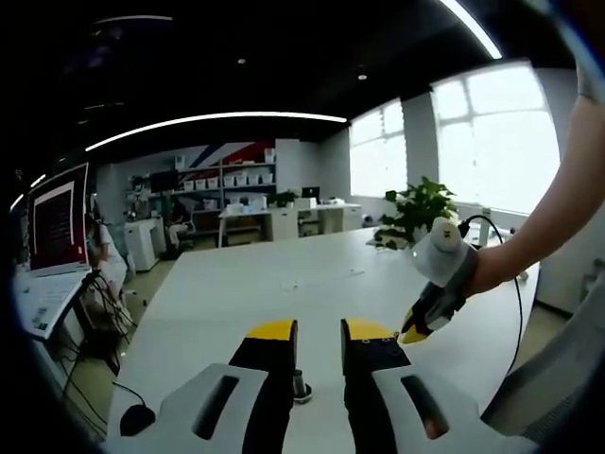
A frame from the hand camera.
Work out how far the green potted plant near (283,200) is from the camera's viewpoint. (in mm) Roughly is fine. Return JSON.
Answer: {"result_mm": 3584}
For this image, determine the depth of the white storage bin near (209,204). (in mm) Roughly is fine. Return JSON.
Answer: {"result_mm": 5111}
